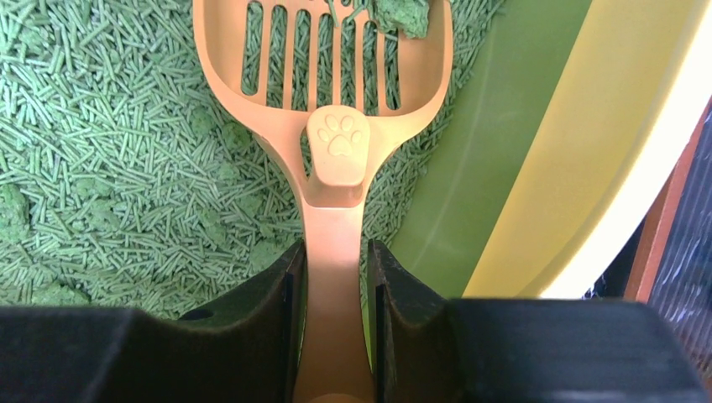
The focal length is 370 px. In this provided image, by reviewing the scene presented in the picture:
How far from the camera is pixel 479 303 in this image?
0.04 meters

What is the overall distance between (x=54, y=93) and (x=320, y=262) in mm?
135

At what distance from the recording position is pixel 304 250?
12.9 cm

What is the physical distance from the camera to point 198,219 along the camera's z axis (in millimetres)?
187

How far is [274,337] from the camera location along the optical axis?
0.262 ft

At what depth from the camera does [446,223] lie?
18.2cm

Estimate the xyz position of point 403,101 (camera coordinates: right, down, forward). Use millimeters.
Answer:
(23, -50, 176)

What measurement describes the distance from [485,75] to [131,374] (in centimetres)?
18.2

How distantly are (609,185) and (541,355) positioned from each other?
6.5 cm

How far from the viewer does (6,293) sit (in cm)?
18.5

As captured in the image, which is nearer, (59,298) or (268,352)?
(268,352)

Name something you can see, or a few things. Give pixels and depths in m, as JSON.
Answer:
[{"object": "scoop", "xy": [337, 143], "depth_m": 0.123}]

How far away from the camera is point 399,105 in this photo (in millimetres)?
178

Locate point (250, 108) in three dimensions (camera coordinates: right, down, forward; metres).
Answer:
(-0.040, -0.037, 0.138)

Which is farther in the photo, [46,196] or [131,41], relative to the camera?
[46,196]

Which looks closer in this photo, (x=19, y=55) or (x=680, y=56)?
(x=680, y=56)

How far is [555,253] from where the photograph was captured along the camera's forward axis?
0.09 metres

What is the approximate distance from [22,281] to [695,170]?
430mm
